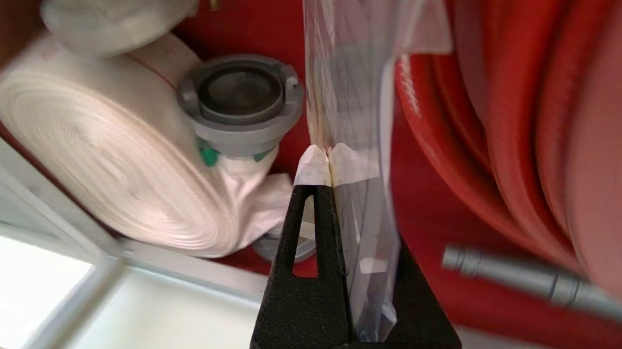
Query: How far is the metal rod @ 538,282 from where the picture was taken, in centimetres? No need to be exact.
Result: 41 cm from the camera.
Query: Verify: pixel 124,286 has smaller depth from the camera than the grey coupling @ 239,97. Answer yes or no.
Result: no
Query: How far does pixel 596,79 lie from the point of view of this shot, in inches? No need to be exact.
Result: 5 in.
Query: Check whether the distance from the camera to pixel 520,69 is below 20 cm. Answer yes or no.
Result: yes
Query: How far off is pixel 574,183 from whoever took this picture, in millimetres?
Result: About 158 mm from the camera.
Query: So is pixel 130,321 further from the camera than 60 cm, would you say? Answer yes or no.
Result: no
